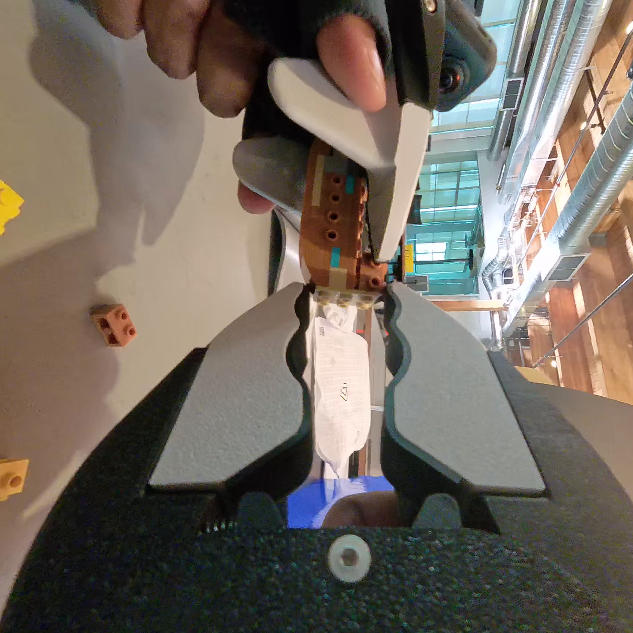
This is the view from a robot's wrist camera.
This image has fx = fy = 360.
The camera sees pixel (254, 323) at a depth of 10.5 cm.
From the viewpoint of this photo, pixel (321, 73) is 11.8 cm away.
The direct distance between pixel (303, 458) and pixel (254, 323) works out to 4.4 cm.
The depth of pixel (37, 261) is 13.6 cm.
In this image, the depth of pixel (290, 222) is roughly 35.5 cm.
